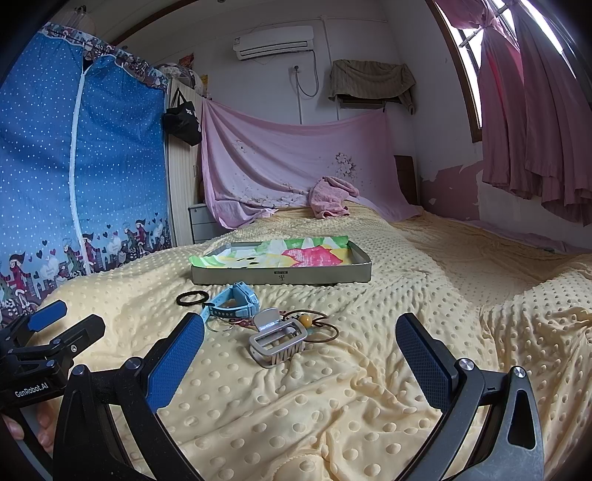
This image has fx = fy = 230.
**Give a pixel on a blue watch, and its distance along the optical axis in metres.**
(x=236, y=305), 0.318 m

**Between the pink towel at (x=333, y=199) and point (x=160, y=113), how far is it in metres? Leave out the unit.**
1.323

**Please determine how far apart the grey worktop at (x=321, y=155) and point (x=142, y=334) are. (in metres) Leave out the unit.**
Grey worktop not visible

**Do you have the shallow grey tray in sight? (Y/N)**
Y

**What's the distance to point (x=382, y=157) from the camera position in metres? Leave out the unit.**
1.772

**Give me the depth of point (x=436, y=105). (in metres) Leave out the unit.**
1.200

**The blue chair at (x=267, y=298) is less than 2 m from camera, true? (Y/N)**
Not in the image

